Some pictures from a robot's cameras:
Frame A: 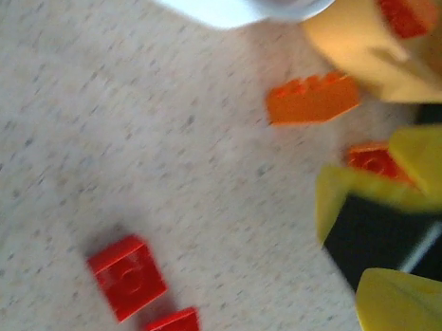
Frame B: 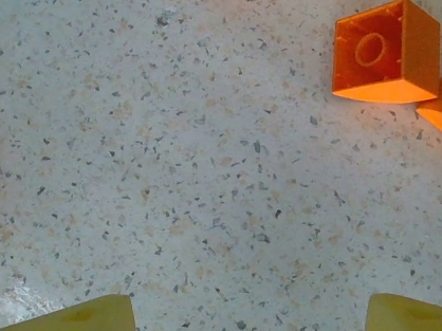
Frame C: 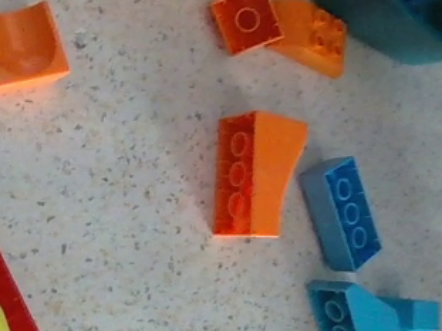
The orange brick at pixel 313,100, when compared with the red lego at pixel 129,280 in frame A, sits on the right.
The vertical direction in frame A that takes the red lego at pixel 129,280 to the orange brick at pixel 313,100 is up.
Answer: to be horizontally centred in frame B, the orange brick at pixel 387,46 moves left.
